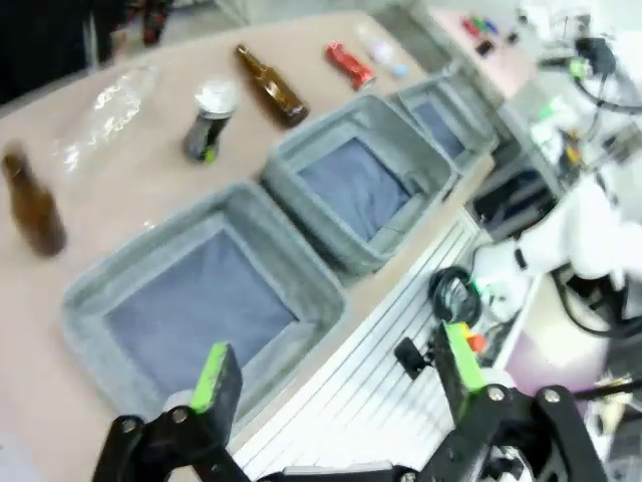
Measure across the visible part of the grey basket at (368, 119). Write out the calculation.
Actual span ≈ 23.7 cm
Edge pixels: (307, 124), (409, 232)
Apparent span = √((409 - 307)² + (232 - 124)²) = 149 px
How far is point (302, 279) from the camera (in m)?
0.482
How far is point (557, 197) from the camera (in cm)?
158.6
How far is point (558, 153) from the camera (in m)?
1.619
